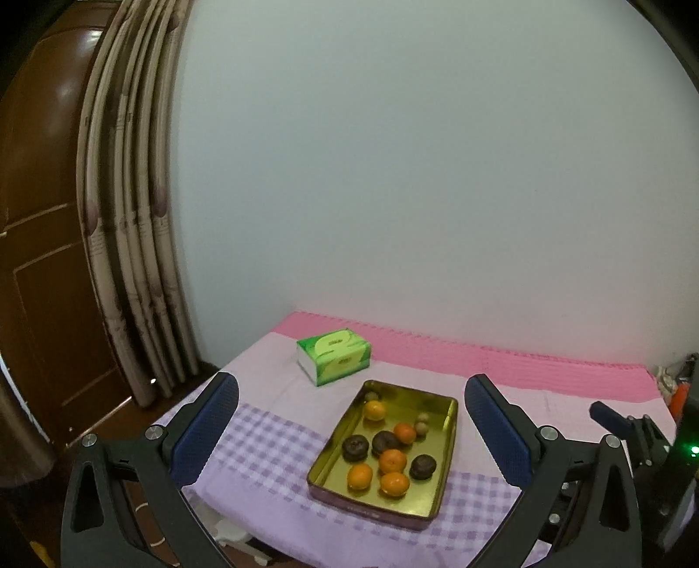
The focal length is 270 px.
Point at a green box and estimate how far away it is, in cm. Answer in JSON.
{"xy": [333, 355], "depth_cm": 52.6}
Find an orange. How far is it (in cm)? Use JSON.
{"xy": [394, 484], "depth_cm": 29.0}
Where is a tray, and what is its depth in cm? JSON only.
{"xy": [420, 501], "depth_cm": 28.5}
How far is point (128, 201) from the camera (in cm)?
74.5
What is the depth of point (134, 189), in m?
0.768
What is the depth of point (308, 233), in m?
0.740
